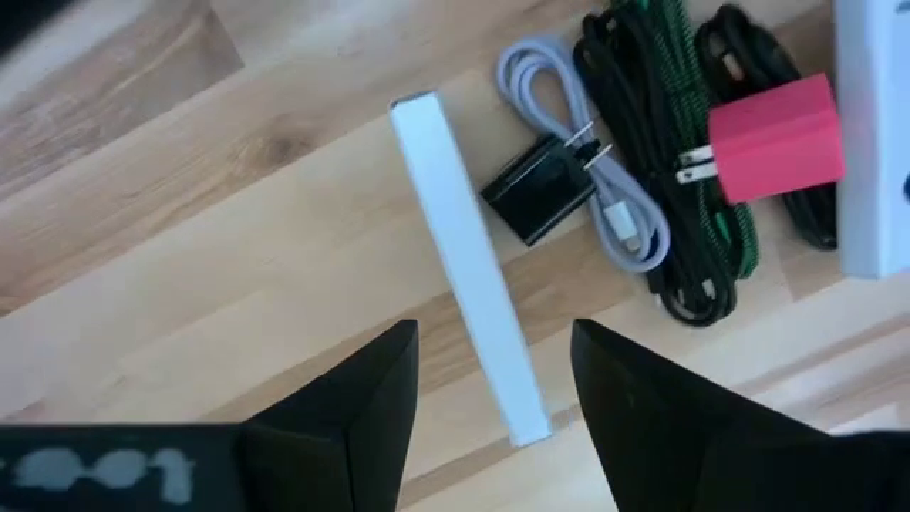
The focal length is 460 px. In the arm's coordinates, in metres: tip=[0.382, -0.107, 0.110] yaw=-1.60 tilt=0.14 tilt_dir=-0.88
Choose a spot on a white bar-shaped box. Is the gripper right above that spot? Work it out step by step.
White bar-shaped box: at (462, 256)
Spot straight below the gripper: (480, 297)
Gap right in the image ≈ -0.004 m
Gap up in the image ≈ 0.013 m
Image right, in the arm's axes = (cos(yaw), sin(yaw)) = (cos(-1.60), sin(-1.60)) = (-0.029, -1.000)
Image up, in the arm's axes = (-sin(yaw), cos(yaw)) = (1.000, -0.029)
Move = gap right × image right + gap up × image up = -0.004 × (-0.029, -1.000) + 0.013 × (1.000, -0.029) = (0.013, 0.004) m
Goal = tip + move = (0.382, -0.107) + (0.013, 0.004) = (0.395, -0.103) m
Distance to move = √(0.013² + 0.004²) = 0.014 m
Lined up (within 0.02 m)? 0.014 < 0.02, so yes
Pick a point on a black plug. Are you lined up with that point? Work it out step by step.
Black plug: at (533, 192)
Spot straight below the gripper: (480, 297)
Gap right in the image ≈ 0.030 m
Gap up in the image ≈ 0.026 m
Image right, in the arm's axes = (cos(yaw), sin(yaw)) = (cos(-1.60), sin(-1.60)) = (-0.029, -1.000)
Image up, in the arm's axes = (-sin(yaw), cos(yaw)) = (1.000, -0.029)
Move = gap right × image right + gap up × image up = 0.030 × (-0.029, -1.000) + 0.026 × (1.000, -0.029) = (0.025, -0.031) m
Goal = tip + move = (0.382, -0.107) + (0.025, -0.031) = (0.407, -0.138) m
Distance to move = √(0.025² + (-0.031)²) = 0.040 m
Lined up (within 0.02 m)? 0.040 ≥ 0.02, so no
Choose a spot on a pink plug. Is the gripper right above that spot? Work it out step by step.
Pink plug: at (775, 135)
Spot straight below the gripper: (480, 297)
Gap right in the image ≈ 0.112 m
Gap up in the image ≈ 0.048 m
Image right, in the arm's axes = (cos(yaw), sin(yaw)) = (cos(-1.60), sin(-1.60)) = (-0.029, -1.000)
Image up, in the arm's axes = (-sin(yaw), cos(yaw)) = (1.000, -0.029)
Move = gap right × image right + gap up × image up = 0.112 × (-0.029, -1.000) + 0.048 × (1.000, -0.029) = (0.045, -0.113) m
Goal = tip + move = (0.382, -0.107) + (0.045, -0.113) = (0.427, -0.220) m
Distance to move = √(0.045² + (-0.113)²) = 0.122 m
Lined up (within 0.02 m)? 0.122 ≥ 0.02, so no
